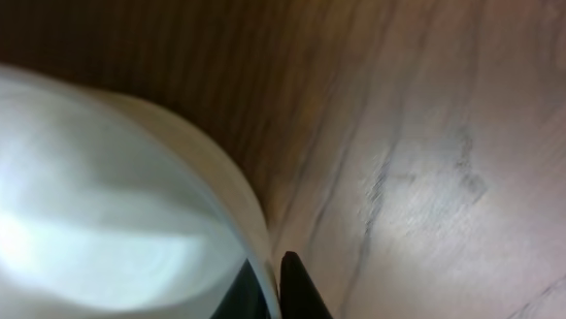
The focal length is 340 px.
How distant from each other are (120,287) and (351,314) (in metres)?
0.084

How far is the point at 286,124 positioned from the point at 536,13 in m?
0.069

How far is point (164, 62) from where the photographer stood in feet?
0.300

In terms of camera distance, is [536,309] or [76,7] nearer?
[76,7]

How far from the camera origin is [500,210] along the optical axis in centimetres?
10.4

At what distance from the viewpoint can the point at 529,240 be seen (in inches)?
4.22

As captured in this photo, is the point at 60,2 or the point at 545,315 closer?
the point at 60,2

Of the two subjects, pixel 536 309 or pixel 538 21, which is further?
pixel 536 309

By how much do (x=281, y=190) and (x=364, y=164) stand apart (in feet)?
0.086

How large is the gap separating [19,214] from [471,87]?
0.147m

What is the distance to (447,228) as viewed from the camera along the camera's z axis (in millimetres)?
107

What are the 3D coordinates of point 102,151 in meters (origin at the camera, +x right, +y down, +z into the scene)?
(-0.055, -0.003, 0.100)

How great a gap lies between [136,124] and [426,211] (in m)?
0.091

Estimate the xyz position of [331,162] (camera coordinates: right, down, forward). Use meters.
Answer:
(0.014, 0.001, 0.100)

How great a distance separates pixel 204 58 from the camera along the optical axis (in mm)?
91

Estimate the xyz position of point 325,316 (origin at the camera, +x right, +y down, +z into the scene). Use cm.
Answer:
(0.8, 2.8, 6.1)

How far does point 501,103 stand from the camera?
0.093 meters

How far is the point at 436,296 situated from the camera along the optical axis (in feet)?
0.382

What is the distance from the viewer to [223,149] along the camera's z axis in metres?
0.100

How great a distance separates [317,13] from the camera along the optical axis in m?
0.086
